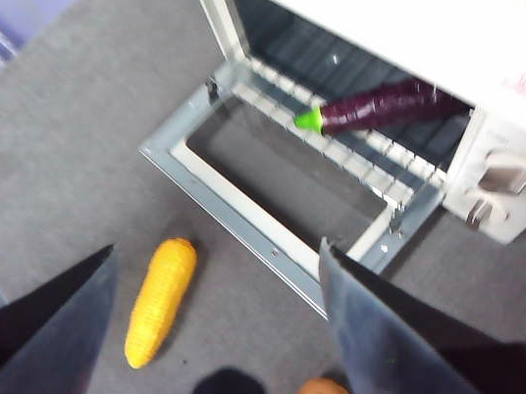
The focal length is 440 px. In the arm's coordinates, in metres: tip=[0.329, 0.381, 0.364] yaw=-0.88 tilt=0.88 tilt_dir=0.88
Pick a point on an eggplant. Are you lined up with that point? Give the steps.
Eggplant: pixel (382, 106)
Spot straight below the gripper: (297, 360)
Offset right in the picture ≈ 0.095 m
Offset up in the picture ≈ 0.193 m
Picture right, in the arm's axes = (cos(yaw), sin(yaw)) = (cos(-0.88), sin(-0.88)) = (0.637, -0.771)
Picture up, in the arm's axes = (-sin(yaw), cos(yaw)) = (0.771, 0.637)
Move = offset right × picture right + offset up × picture up = 0.095 × (0.637, -0.771) + 0.193 × (0.771, 0.637) = (0.209, 0.050) m
Goal = tip + move = (0.329, 0.381) + (0.209, 0.050) = (0.538, 0.431) m
Distance to move = √(0.209² + 0.050²) = 0.215 m
Lined up (within 0.02 m)? 0.215 ≥ 0.02, so no
